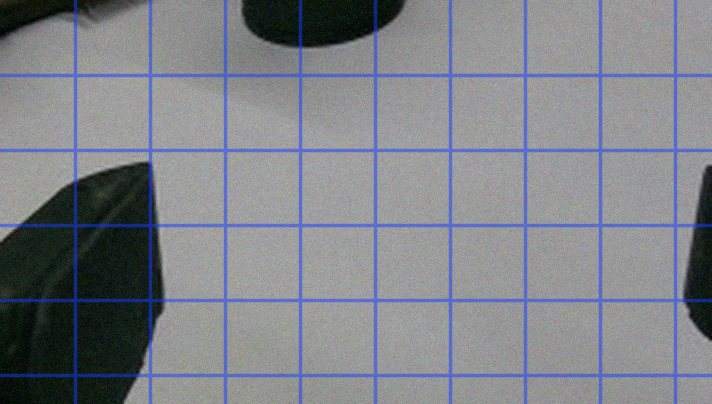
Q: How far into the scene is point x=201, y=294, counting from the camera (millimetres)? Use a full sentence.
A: The photo places point x=201, y=294 at a depth of 221 mm.
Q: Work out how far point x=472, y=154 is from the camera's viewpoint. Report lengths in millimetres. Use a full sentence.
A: The z-distance from the camera to point x=472, y=154 is 255 mm.
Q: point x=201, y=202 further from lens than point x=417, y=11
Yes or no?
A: No.
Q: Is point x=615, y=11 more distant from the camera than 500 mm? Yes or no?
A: No.
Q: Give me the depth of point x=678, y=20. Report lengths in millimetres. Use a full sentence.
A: The range from the camera to point x=678, y=20 is 302 mm.
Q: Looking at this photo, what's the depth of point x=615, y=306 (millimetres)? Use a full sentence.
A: Point x=615, y=306 lies at roughly 201 mm from the camera.
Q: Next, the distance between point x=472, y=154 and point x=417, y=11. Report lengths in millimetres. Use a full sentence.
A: Point x=417, y=11 lies at a distance from point x=472, y=154 of about 111 mm.
